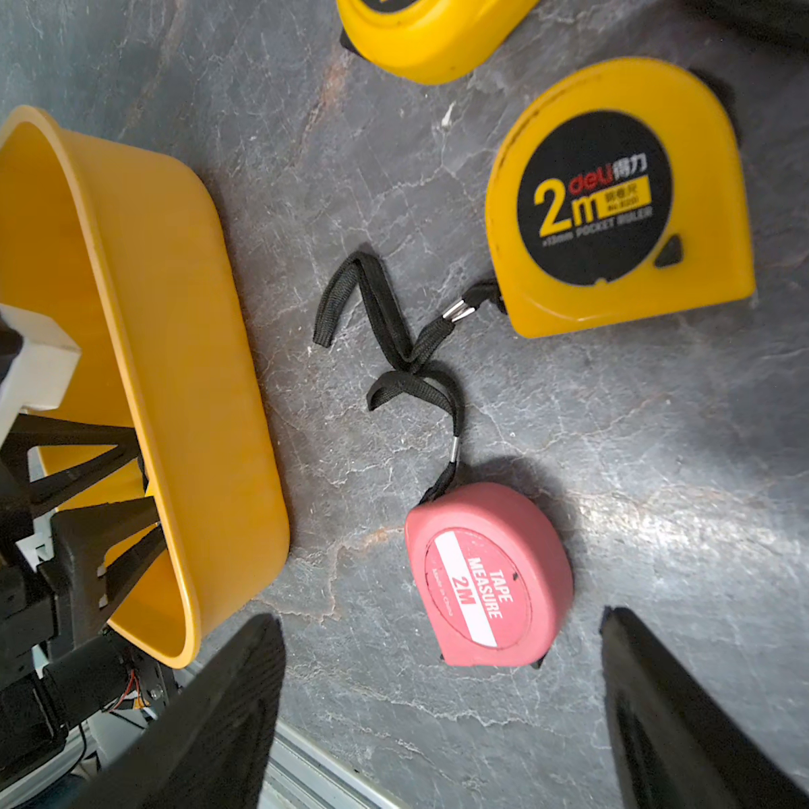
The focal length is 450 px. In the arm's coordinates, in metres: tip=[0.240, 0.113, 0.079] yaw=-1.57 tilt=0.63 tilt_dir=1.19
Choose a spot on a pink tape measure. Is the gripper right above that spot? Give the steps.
Pink tape measure: at (489, 560)
Going straight down, the gripper lands at: (563, 504)
Gap right in the image ≈ -0.017 m
Gap up in the image ≈ -0.016 m
Image right, in the arm's axes = (cos(yaw), sin(yaw)) = (cos(-1.57), sin(-1.57)) = (0.001, -1.000)
Image up, in the arm's axes = (-sin(yaw), cos(yaw)) = (1.000, 0.001)
Move = gap right * image right + gap up * image up = -0.017 * (0.001, -1.000) + (-0.016) * (1.000, 0.001) = (-0.016, 0.017) m
New position = tip + move = (0.240, 0.113) + (-0.016, 0.017) = (0.224, 0.130) m
Length of the move = sqrt((-0.016)^2 + 0.017^2) = 0.023 m
Lined up (within 0.02 m)? 0.023 >= 0.02, so no
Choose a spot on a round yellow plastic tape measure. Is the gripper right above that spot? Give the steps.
Round yellow plastic tape measure: at (619, 237)
Going straight down, the gripper lands at: (563, 504)
Gap right in the image ≈ 0.018 m
Gap up in the image ≈ 0.079 m
Image right, in the arm's axes = (cos(yaw), sin(yaw)) = (cos(-1.57), sin(-1.57)) = (0.001, -1.000)
Image up, in the arm's axes = (-sin(yaw), cos(yaw)) = (1.000, 0.001)
Move = gap right * image right + gap up * image up = 0.018 * (0.001, -1.000) + 0.079 * (1.000, 0.001) = (0.079, -0.018) m
New position = tip + move = (0.240, 0.113) + (0.079, -0.018) = (0.319, 0.095) m
Length of the move = sqrt(0.079^2 + (-0.018)^2) = 0.081 m
Lined up (within 0.02 m)? 0.081 >= 0.02, so no
